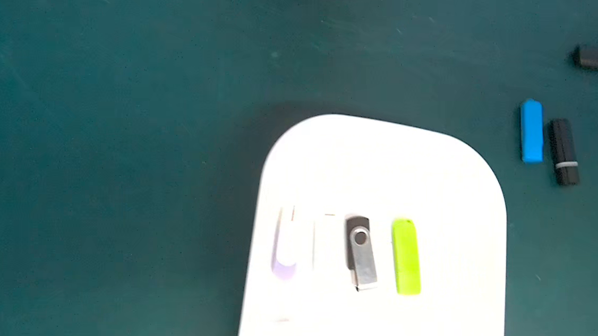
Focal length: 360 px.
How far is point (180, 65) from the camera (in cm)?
28.9
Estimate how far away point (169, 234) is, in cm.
27.1
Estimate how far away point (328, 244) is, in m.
0.28
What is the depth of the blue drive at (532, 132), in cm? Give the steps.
Physical size ≈ 5.3 cm
Opposite edges: (532, 100), (532, 162)
Size in pixels = 162 - 100 = 62 px
Depth = focal length * physical size / size in pixels = 360 * 5.3 / 62 = 30.8 cm
